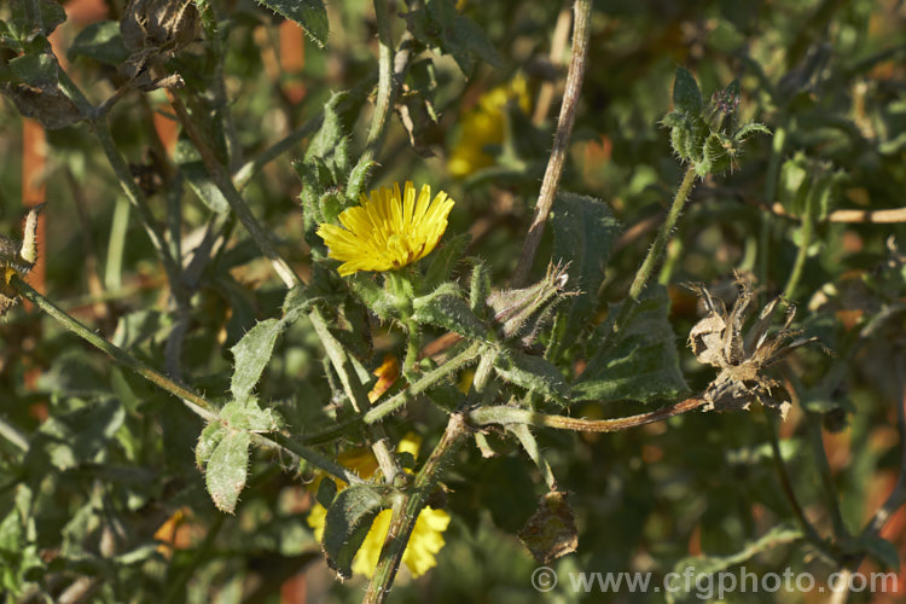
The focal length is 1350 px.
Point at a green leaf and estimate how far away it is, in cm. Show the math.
Pixel: (582, 254)
Endpoints: (569, 344), (585, 196)
Size in the image = √((585 − 569)² + (344 − 196)²) = 149 px
Real size ≈ 2.9 cm
Depth = focal length × real size / size in the image = 1350 × 2.9 / 149 = 26.3 cm
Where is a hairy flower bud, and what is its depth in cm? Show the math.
Pixel: (529, 305)
Endpoints: (500, 327), (568, 274)
Size in the image = √((568 − 500)² + (327 − 274)²) = 86 px
Real size ≈ 1.5 cm
Depth = focal length × real size / size in the image = 1350 × 1.5 / 86 = 23.5 cm
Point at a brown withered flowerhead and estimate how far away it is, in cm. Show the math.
Pixel: (742, 349)
Endpoints: (736, 276), (748, 407)
Size in the image = √((748 − 736)² + (407 − 276)²) = 132 px
Real size ≈ 2.2 cm
Depth = focal length × real size / size in the image = 1350 × 2.2 / 132 = 22.5 cm
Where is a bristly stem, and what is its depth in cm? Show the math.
Pixel: (173, 387)
Endpoints: (11, 283), (361, 481)
Size in the image = √((361 − 11)² + (481 − 283)²) = 402 px
Real size ≈ 7.2 cm
Depth = focal length × real size / size in the image = 1350 × 7.2 / 402 = 24.2 cm
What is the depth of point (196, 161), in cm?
27.4
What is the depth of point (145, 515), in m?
0.311
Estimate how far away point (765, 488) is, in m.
0.338
